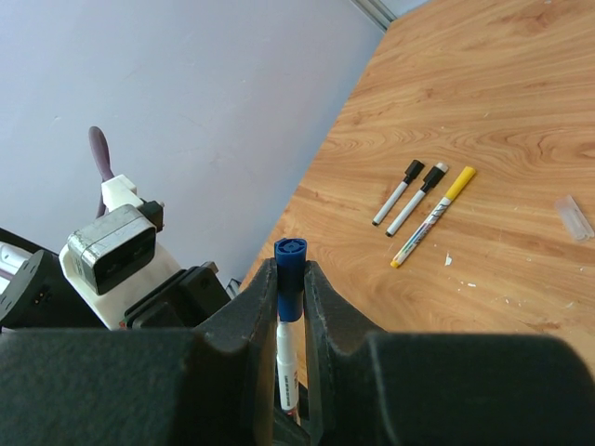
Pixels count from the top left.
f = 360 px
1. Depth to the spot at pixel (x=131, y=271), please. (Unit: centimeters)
The depth is 22.4 cm.
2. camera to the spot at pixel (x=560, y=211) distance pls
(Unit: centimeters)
That's 29.9 cm.
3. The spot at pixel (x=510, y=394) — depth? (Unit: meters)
The depth is 0.031 m.
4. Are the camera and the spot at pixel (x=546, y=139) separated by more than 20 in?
no
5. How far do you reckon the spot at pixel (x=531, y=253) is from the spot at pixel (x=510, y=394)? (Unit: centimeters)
Approximately 33.1 cm.
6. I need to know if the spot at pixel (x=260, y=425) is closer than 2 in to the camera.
no
